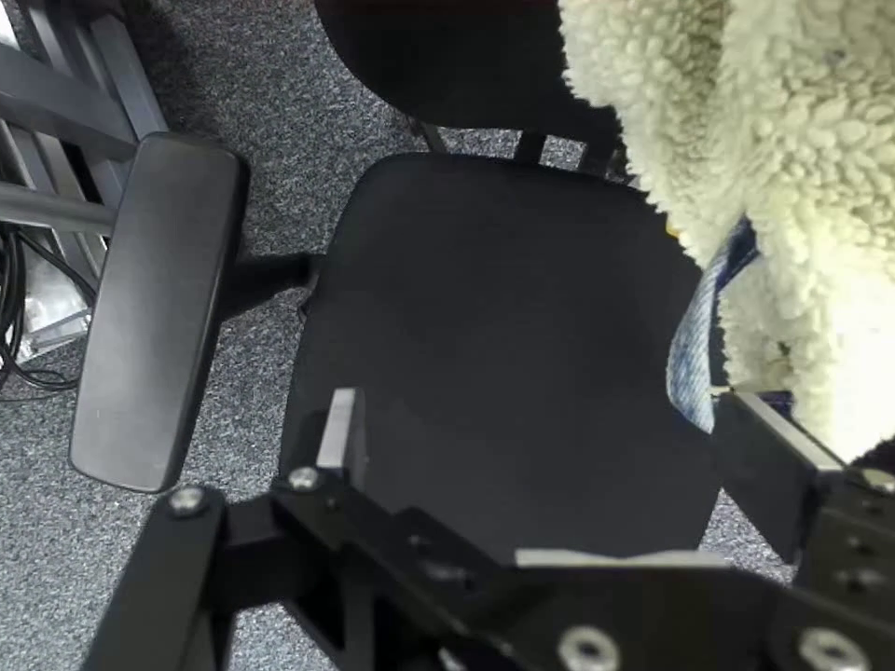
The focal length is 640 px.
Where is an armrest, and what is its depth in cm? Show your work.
Position in the image: (176, 234)
Endpoints: (118, 486), (197, 140)
Apparent size = √((197 − 118)² + (486 − 140)²) = 355 px
Actual size ≈ 23.6 cm
Distance = focal length × actual size ÷ apparent size = 640 × 23.6 ÷ 355 = 42.5 cm
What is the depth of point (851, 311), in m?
0.157
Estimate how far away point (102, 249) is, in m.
1.032
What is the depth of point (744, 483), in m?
0.146
